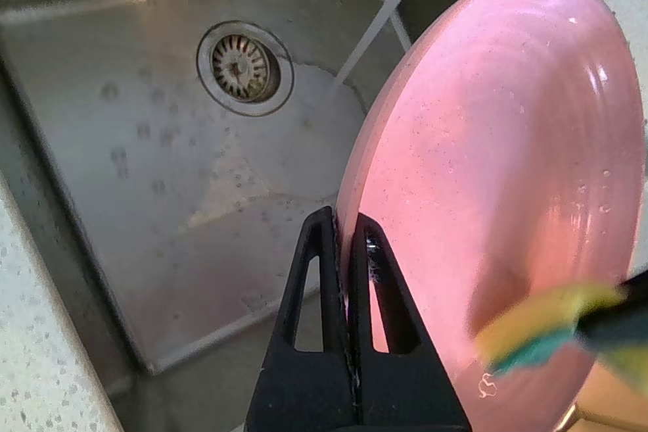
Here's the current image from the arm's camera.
Query: How wide must the gripper open to fit around the drain strainer at pixel (245, 68)?
(A) 0.068 meters
(B) 0.109 meters
Result: B
Query: What depth would a depth sensor at the camera report for the drain strainer at pixel (245, 68)?
(A) 0.474 meters
(B) 0.275 meters
Result: A
Query: Say the depth of the pink plate.
(A) 0.066 meters
(B) 0.040 meters
(C) 0.108 meters
(D) 0.178 meters
Result: D
